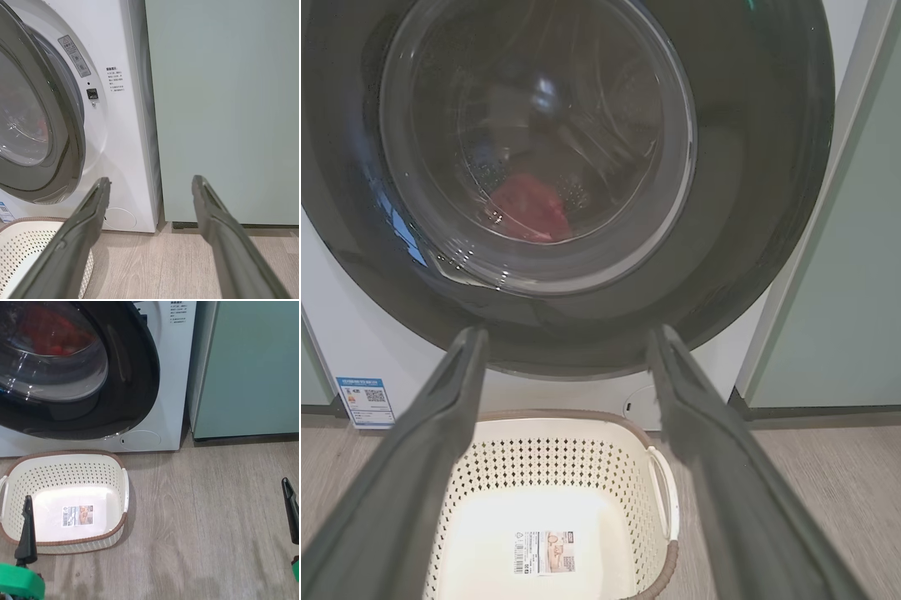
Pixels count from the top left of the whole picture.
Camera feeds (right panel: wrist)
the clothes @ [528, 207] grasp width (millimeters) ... 62
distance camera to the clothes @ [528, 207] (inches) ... 19
